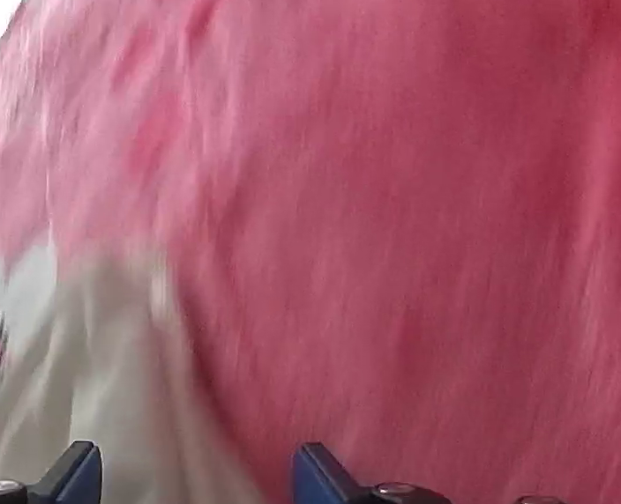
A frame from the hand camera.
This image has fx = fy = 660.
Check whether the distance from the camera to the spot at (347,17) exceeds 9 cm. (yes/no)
Yes

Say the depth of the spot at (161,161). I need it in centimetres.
Around 28.1 cm

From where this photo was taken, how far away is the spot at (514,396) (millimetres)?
Around 131 mm

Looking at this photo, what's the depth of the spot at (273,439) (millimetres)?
Around 177 mm

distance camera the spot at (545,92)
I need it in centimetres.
Around 14.7 cm

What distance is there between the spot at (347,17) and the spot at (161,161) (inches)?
Around 4.3 in

